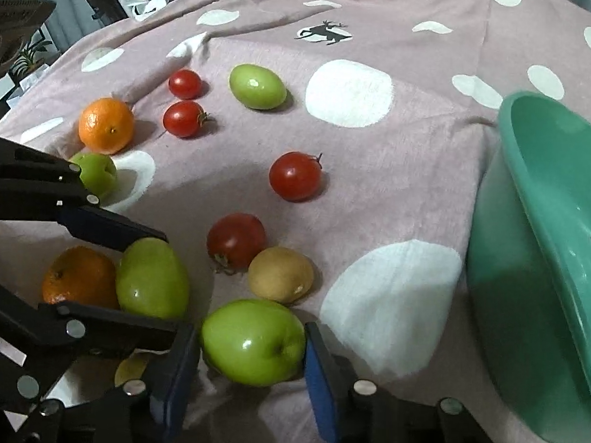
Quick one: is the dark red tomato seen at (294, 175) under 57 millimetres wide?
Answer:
Yes.
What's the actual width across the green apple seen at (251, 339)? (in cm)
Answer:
3.8 centimetres
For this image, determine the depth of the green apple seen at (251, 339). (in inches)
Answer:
It's about 3.9 inches away.
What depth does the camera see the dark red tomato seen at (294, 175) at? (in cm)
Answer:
I'd estimate 15.5 centimetres.
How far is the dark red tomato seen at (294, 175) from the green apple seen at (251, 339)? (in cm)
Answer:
Straight line: 9.3 centimetres.
